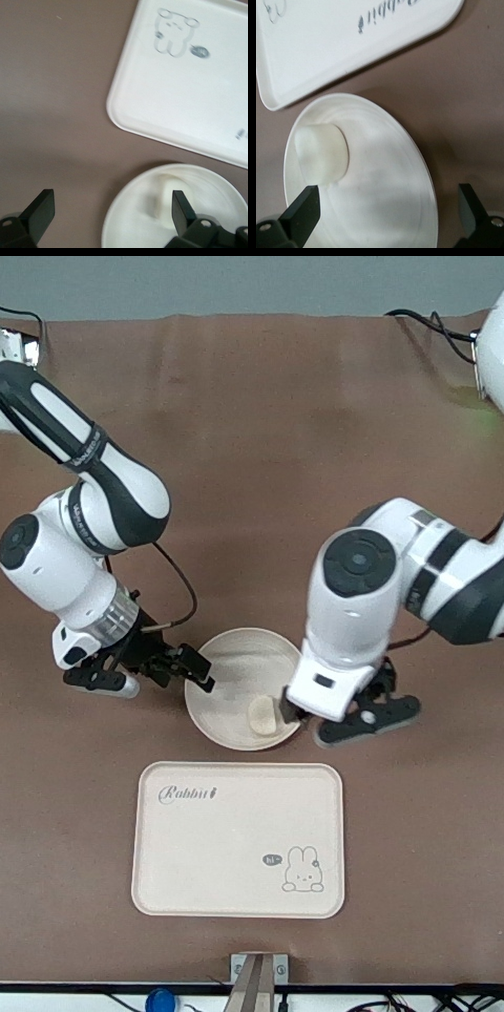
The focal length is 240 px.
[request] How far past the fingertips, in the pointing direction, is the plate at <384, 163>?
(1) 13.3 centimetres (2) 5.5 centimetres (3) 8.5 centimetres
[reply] 2
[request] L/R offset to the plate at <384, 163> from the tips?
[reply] 0.7 centimetres to the left
